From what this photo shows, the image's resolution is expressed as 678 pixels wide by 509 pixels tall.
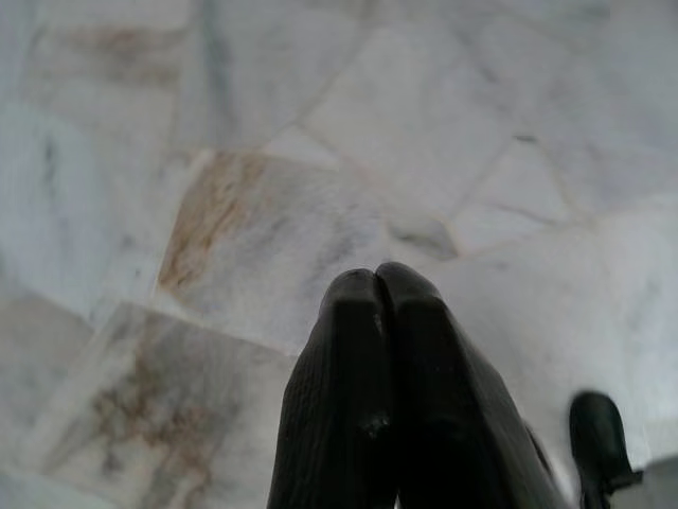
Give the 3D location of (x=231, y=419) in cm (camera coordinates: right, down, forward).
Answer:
(-18.8, 27.5, 73.1)

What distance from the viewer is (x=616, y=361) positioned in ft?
2.132

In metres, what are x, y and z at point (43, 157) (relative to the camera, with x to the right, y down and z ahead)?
(-0.601, -0.197, 0.868)

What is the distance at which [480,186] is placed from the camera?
729 mm

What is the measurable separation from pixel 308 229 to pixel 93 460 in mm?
561

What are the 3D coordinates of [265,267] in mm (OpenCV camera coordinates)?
(-136, 21, 760)

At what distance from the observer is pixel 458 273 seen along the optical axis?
702 millimetres

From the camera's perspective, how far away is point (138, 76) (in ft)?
2.837

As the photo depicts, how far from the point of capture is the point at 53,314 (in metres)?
0.830

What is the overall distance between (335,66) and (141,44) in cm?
40.0

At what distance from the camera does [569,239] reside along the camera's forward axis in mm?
689

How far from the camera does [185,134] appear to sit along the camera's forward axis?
2.744 feet

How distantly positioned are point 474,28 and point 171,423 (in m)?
0.909

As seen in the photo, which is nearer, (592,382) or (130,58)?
(592,382)

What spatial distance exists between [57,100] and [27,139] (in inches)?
3.96

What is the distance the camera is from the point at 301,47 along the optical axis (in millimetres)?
838

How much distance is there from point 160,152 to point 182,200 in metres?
0.114

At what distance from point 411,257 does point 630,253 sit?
0.338 m

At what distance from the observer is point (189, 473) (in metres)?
0.729

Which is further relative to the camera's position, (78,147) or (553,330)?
(78,147)
